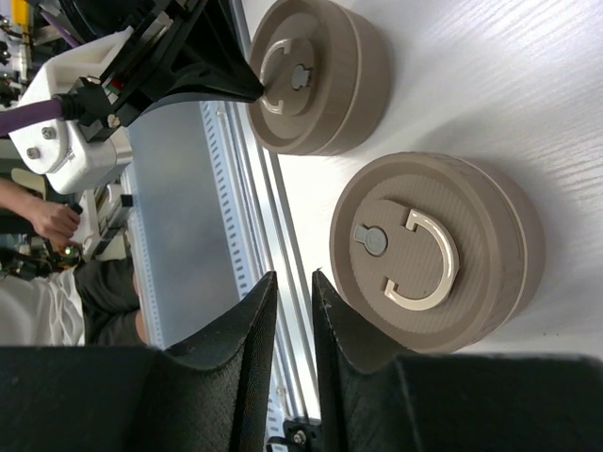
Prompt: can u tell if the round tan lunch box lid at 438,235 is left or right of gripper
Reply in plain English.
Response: Confirmed: right.

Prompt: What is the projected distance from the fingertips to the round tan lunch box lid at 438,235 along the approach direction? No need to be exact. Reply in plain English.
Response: Roughly 4 centimetres ahead of the tips.

